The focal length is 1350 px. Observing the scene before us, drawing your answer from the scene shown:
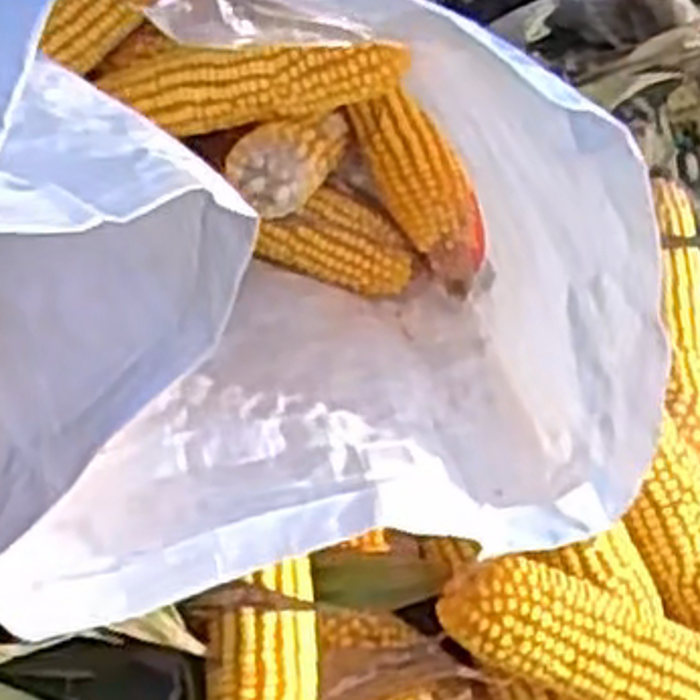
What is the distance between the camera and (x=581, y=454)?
67.8cm

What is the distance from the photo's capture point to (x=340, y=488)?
2.066 feet

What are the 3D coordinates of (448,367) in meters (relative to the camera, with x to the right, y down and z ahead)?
(0.054, 0.009, 0.748)

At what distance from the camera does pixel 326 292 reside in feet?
2.605

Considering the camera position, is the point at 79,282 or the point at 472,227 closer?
the point at 79,282

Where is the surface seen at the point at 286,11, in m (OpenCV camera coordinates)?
(-0.021, -0.110, 0.431)

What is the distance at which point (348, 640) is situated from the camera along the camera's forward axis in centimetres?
70.3

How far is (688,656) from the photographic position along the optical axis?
2.177 feet

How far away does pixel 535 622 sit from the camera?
653 mm

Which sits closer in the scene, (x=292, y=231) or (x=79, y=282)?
(x=79, y=282)

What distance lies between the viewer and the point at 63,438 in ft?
1.814

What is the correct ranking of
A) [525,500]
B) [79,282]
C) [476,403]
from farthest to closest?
[476,403], [525,500], [79,282]

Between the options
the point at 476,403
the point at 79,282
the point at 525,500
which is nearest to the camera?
the point at 79,282

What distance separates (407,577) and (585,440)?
11.7 cm

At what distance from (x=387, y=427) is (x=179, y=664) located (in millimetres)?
148

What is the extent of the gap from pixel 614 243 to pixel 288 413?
0.188 m

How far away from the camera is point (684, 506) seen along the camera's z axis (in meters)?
0.721

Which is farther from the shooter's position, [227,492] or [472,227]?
[472,227]

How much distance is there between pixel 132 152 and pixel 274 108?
0.895 feet

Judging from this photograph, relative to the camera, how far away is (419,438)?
2.232 ft

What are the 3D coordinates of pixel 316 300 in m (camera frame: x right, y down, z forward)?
(-0.019, -0.029, 0.787)

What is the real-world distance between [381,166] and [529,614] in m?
0.278

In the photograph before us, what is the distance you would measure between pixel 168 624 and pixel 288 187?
0.716 feet
